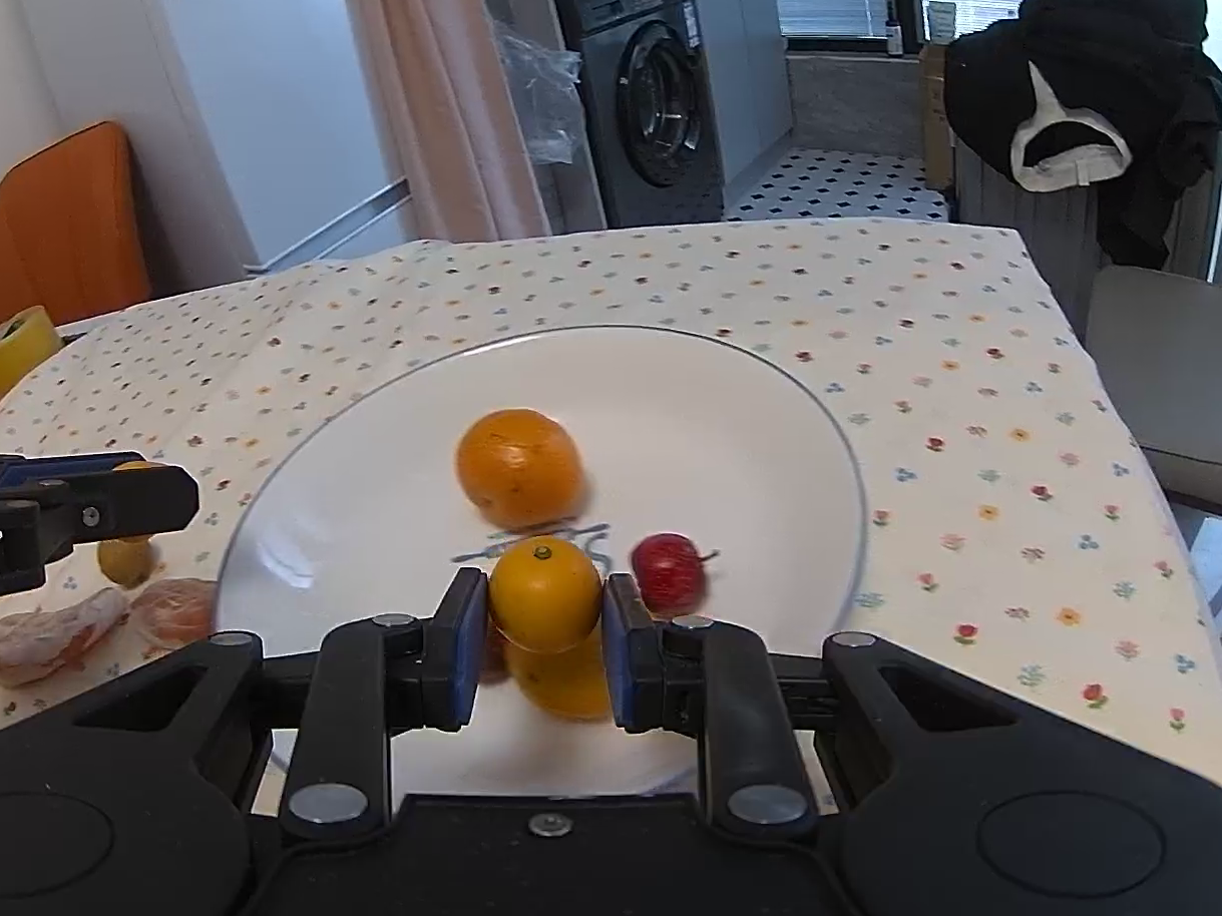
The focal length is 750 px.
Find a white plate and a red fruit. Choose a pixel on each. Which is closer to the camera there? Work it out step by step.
White plate: at (704, 441), depth ≈ 26.2 cm
Red fruit: at (670, 572), depth ≈ 20.7 cm
Depths: 20.7 < 26.2
Closer to the camera: red fruit
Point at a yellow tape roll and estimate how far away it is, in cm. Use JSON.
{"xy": [29, 338], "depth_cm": 51.2}
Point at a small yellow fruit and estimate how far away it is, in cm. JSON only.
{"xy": [124, 559], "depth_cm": 28.5}
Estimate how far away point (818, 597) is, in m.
0.179
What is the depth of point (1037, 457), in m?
0.233
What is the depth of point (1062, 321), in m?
0.294
